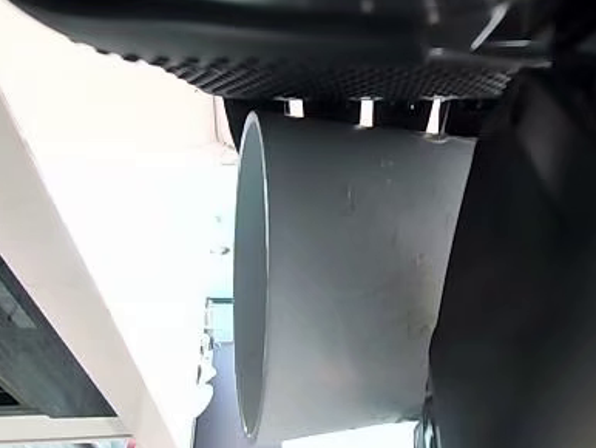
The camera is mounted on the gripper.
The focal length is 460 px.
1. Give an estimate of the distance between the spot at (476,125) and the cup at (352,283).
0.053 meters
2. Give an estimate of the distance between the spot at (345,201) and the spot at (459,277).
0.030 meters
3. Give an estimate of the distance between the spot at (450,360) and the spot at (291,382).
0.035 meters
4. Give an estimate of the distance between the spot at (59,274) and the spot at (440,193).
0.253 meters
